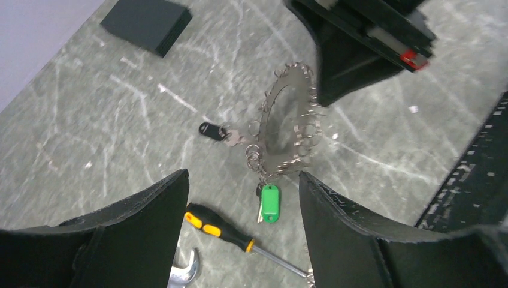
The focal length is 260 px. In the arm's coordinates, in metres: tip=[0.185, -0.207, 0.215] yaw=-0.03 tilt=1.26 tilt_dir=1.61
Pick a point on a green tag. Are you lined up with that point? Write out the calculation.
Green tag: at (270, 195)
Where the gripper would land if lowered straight down: (282, 214)
Gap right in the picture: about -0.013 m
Gap up in the picture: about 0.023 m
Picture right, in the arm's axes = (cos(yaw), sin(yaw)) = (cos(-0.03), sin(-0.03)) = (1.000, -0.030)
Picture up, in the arm's axes = (-sin(yaw), cos(yaw)) = (0.030, 1.000)
Move = gap right * picture right + gap up * picture up = -0.013 * (1.000, -0.030) + 0.023 * (0.030, 1.000) = (-0.012, 0.023) m
Goal = tip + move = (0.185, -0.207) + (-0.012, 0.023) = (0.173, -0.184) m
Distance to move = sqrt((-0.012)^2 + 0.023^2) = 0.026 m
Lined up (within 0.02 m)? 0.026 >= 0.02, so no
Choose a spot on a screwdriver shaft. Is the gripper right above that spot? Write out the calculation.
Screwdriver shaft: at (256, 249)
Where the gripper would land if lowered straight down: (282, 214)
Gap right in the picture: about -0.033 m
Gap up in the picture: about -0.043 m
Picture right, in the arm's axes = (cos(yaw), sin(yaw)) = (cos(-0.03), sin(-0.03)) = (1.000, -0.030)
Picture up, in the arm's axes = (-sin(yaw), cos(yaw)) = (0.030, 1.000)
Move = gap right * picture right + gap up * picture up = -0.033 * (1.000, -0.030) + (-0.043) * (0.030, 1.000) = (-0.034, -0.042) m
Goal = tip + move = (0.185, -0.207) + (-0.034, -0.042) = (0.151, -0.249) m
Distance to move = sqrt((-0.034)^2 + (-0.042)^2) = 0.054 m
Lined up (within 0.02 m)? 0.054 >= 0.02, so no
